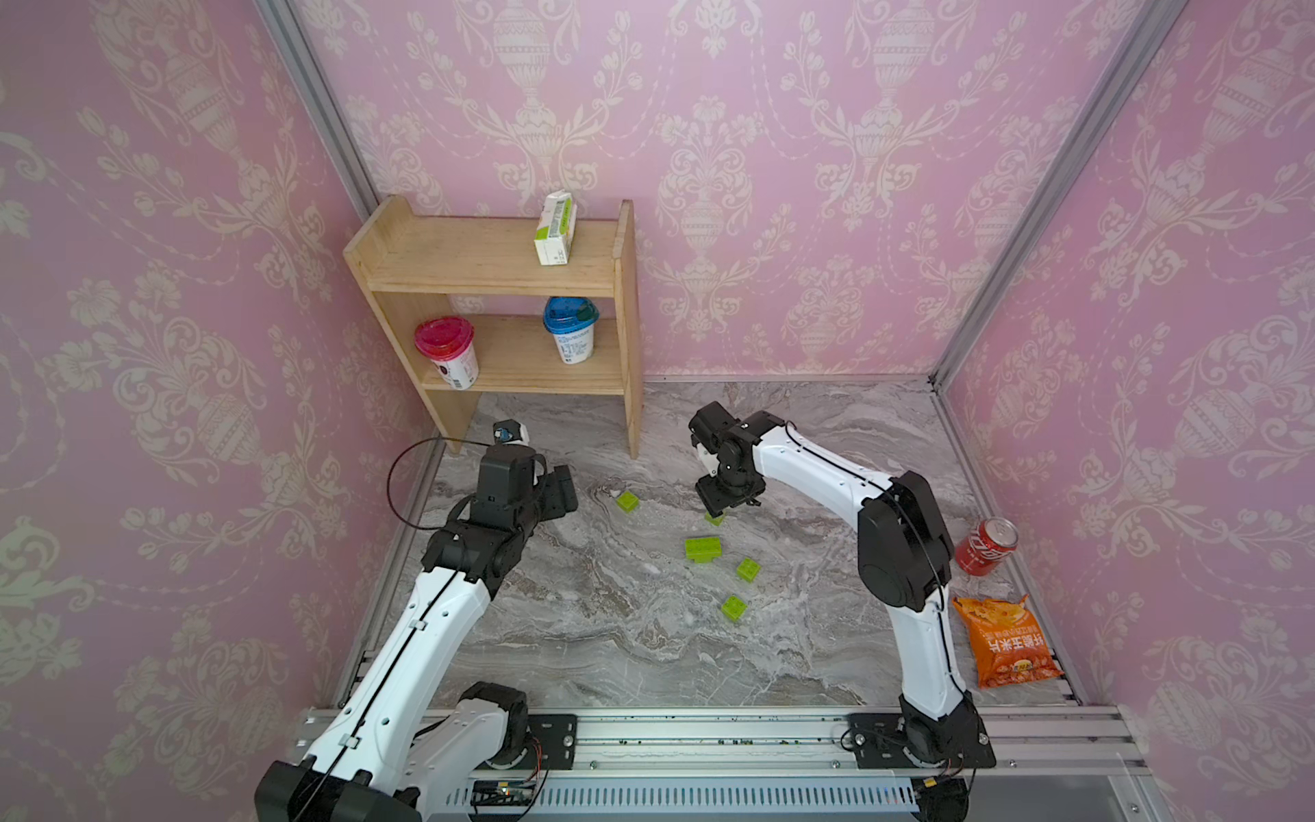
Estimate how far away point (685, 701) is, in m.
0.79
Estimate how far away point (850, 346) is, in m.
1.19
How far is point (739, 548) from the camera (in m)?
0.95
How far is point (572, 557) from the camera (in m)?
0.94
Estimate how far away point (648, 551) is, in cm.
94.9
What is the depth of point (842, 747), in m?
0.74
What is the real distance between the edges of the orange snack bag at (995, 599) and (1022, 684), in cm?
12.7
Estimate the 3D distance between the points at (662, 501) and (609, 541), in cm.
13.3
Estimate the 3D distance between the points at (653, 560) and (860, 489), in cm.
47.7
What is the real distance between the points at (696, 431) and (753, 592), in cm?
31.9
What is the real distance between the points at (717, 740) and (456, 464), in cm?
72.7
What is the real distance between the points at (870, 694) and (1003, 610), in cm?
26.1
